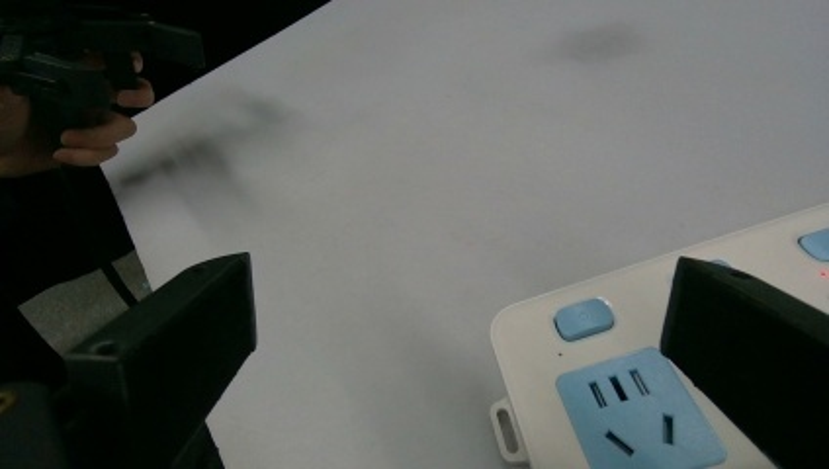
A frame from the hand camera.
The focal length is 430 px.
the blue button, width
1.1 centimeters.
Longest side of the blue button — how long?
1.9 centimeters.
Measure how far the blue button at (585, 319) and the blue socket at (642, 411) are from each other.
3.2 centimeters.
